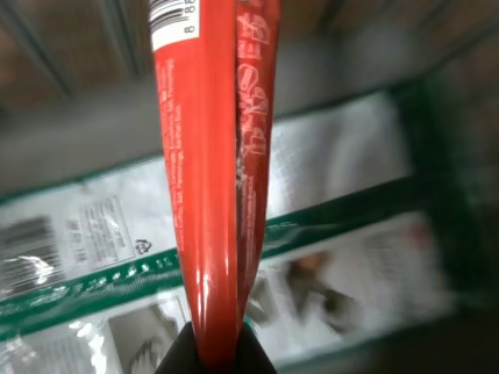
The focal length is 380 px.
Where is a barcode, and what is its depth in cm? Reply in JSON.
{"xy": [28, 259], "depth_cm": 19.4}
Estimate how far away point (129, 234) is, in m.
0.20
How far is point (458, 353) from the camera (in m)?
0.21
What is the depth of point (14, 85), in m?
0.17
